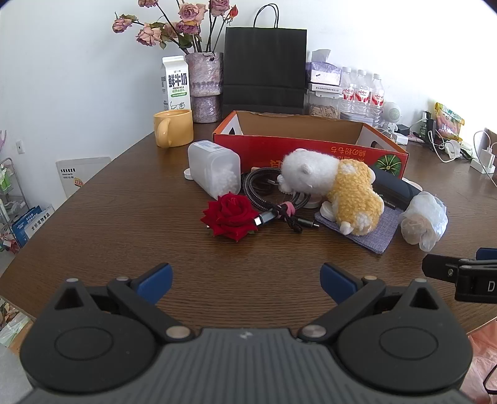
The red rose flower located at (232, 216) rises 1.4in from the table.
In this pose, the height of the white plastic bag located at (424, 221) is 2.3in.
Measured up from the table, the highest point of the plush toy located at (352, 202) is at 2.8in.
